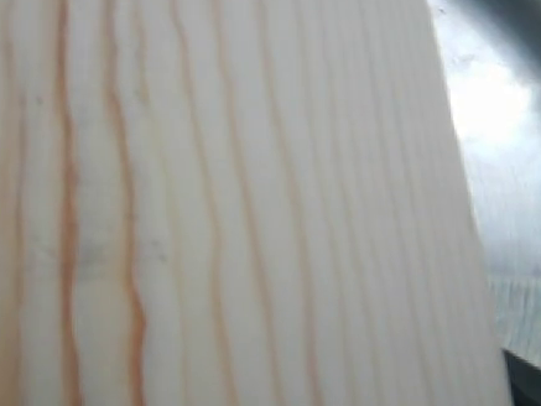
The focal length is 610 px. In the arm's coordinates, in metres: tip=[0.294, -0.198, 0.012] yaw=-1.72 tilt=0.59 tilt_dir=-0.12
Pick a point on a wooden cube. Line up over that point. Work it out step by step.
Wooden cube: pixel (191, 275)
Where the gripper would land: (195, 372)
Error right in the image ≈ 0.000 m
Error up in the image ≈ 0.014 m
Image right, in the arm's axes = (cos(yaw), sin(yaw)) = (cos(-1.72), sin(-1.72)) = (-0.149, -0.989)
Image up, in the arm's axes = (-sin(yaw), cos(yaw)) = (0.989, -0.149)
Move = error right · image right + error up · image up = 0.000 · (-0.149, -0.989) + 0.014 · (0.989, -0.149) = (0.014, -0.002) m
New position = tip + move = (0.294, -0.198) + (0.014, -0.002) = (0.308, -0.200) m
Distance to move = √(0.014² + (-0.002)²) = 0.014 m
Lined up already (within 0.02 m)? 0.014 < 0.02, so yes
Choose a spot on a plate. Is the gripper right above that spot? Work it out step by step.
Plate: pixel (524, 187)
Where the gripper would land: (195, 372)
Error right in the image ≈ 0.086 m
Error up in the image ≈ 0.047 m
Image right, in the arm's axes = (cos(yaw), sin(yaw)) = (cos(-1.72), sin(-1.72)) = (-0.149, -0.989)
Image up, in the arm's axes = (-sin(yaw), cos(yaw)) = (0.989, -0.149)
Move = error right · image right + error up · image up = 0.086 · (-0.149, -0.989) + 0.047 · (0.989, -0.149) = (0.034, -0.092) m
New position = tip + move = (0.294, -0.198) + (0.034, -0.092) = (0.328, -0.290) m
Distance to move = √(0.034² + (-0.092)²) = 0.098 m
Lined up (within 0.02 m)? 0.098 ≥ 0.02, so no
